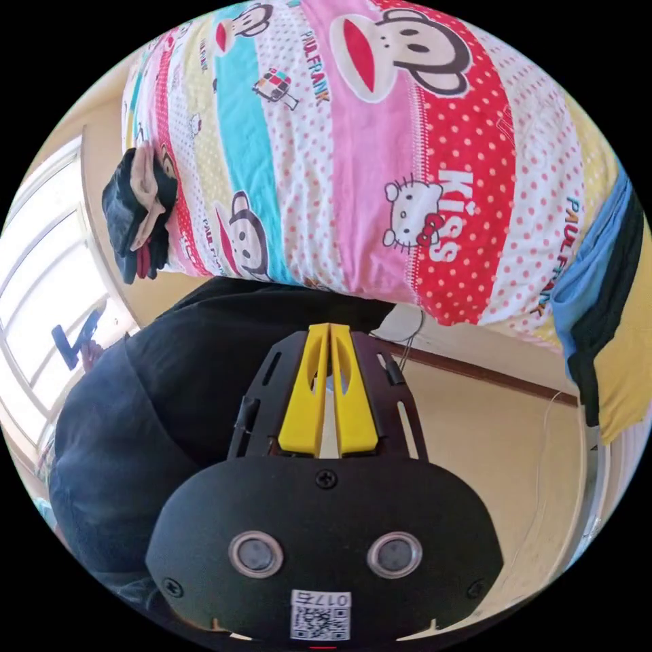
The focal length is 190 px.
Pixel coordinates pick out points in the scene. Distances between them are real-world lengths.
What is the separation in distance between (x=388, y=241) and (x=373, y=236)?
0.02 meters

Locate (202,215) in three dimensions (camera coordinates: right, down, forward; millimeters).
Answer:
(-273, -262, 335)

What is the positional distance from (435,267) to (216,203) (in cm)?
39.6

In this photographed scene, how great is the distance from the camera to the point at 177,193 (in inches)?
13.53

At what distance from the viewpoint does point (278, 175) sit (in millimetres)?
210

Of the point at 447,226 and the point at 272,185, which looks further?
the point at 272,185

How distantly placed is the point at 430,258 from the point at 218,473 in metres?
0.24

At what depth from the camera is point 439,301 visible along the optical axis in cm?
20.7

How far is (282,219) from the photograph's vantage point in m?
0.25

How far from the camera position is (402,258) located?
0.20m

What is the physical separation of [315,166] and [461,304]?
0.811ft

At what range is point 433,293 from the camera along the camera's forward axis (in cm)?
20.5

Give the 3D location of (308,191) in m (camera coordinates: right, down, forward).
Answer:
(-0.018, -0.179, 0.207)

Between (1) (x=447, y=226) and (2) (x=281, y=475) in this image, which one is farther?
(1) (x=447, y=226)

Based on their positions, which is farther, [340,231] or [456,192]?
[340,231]

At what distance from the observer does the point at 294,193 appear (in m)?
0.22

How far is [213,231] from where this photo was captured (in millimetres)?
340

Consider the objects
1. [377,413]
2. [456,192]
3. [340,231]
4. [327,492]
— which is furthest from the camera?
[340,231]

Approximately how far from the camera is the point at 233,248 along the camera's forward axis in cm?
33.4

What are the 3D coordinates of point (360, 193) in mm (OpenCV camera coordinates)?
(43, -156, 182)

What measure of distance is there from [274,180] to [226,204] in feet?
0.42

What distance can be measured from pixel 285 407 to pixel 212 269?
49.8 cm

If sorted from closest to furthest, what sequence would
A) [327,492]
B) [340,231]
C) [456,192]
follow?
[327,492] → [456,192] → [340,231]
